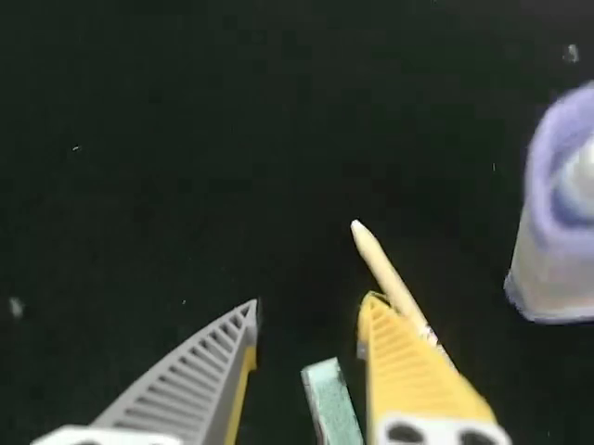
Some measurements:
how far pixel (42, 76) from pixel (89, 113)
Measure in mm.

about 36 mm

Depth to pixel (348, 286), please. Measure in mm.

about 240 mm

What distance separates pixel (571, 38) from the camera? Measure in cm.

about 35.6 cm

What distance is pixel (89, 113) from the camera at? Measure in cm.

about 24.5 cm

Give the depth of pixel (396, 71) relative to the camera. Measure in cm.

about 30.2 cm

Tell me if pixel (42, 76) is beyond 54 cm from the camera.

nope

